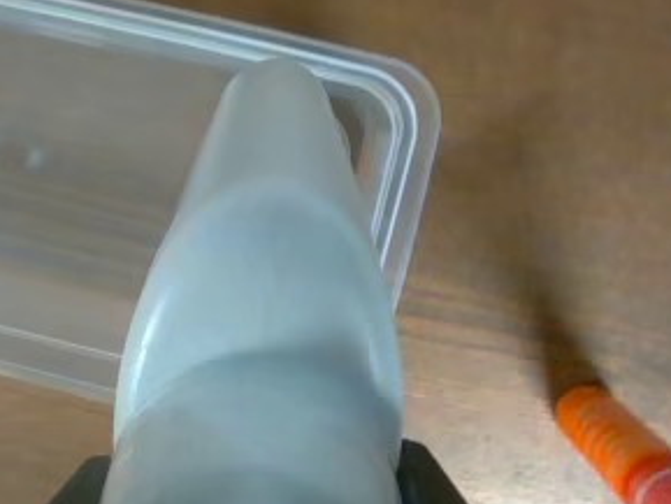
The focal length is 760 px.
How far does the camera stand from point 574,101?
0.346 meters

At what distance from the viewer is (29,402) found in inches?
14.03

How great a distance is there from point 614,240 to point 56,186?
25.4 cm

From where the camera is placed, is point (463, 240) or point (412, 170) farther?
point (463, 240)

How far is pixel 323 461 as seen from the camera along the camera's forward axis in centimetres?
8.8

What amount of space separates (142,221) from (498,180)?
16.2 cm

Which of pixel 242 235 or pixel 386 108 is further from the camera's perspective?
pixel 386 108

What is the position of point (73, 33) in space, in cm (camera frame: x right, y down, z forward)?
(-12.0, -10.0, 32.8)

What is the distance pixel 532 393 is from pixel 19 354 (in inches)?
9.56

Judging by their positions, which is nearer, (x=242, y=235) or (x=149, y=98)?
(x=242, y=235)

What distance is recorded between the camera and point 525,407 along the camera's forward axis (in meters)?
0.366

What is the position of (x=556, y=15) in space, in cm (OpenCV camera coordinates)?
(9.4, -10.3, 33.9)

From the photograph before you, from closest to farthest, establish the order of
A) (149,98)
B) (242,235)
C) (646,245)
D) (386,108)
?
(242,235), (386,108), (149,98), (646,245)

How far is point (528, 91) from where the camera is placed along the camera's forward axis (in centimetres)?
34.4

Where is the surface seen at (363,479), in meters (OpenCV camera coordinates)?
(0.003, 0.026, 0.089)

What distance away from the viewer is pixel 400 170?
25.9 centimetres

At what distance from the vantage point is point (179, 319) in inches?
3.78

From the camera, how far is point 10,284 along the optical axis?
34.6cm

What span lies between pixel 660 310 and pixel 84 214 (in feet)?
0.866

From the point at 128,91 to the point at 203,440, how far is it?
0.909 feet

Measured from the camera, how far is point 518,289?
1.173 feet

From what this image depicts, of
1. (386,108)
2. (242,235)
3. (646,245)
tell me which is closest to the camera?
(242,235)
